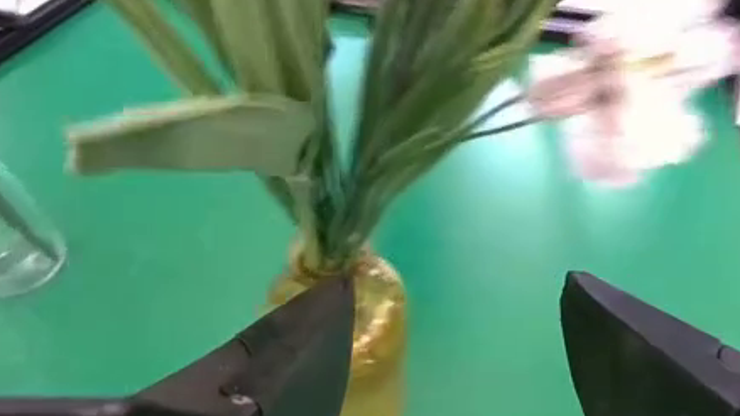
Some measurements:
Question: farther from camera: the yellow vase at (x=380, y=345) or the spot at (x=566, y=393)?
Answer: the spot at (x=566, y=393)

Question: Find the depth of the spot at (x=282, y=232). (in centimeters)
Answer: 39.0 cm

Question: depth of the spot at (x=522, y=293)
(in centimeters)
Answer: 34.7 cm

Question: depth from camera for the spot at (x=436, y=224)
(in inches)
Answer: 15.5 in

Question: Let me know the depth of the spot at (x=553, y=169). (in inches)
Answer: 17.1 in

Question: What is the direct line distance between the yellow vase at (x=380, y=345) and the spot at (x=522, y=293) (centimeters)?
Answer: 16.4 cm

